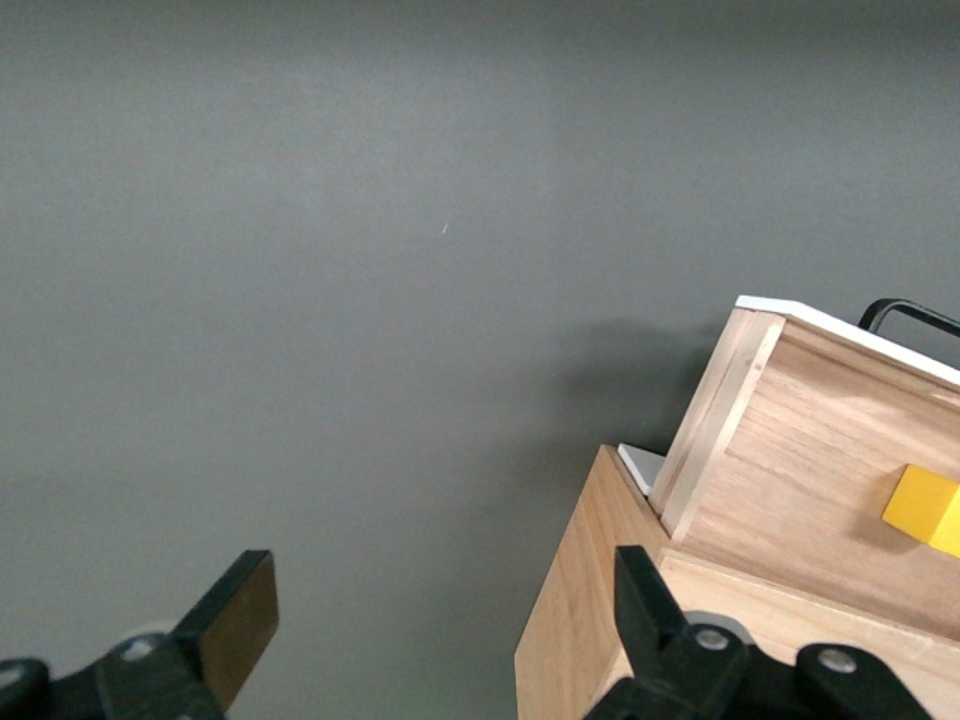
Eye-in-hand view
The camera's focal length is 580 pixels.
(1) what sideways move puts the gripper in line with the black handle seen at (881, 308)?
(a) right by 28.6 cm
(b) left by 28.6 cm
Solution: a
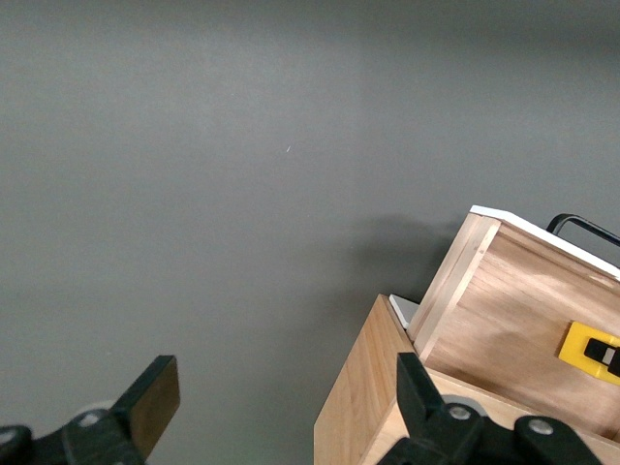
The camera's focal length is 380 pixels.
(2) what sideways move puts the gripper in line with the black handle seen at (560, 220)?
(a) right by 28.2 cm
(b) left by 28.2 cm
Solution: a
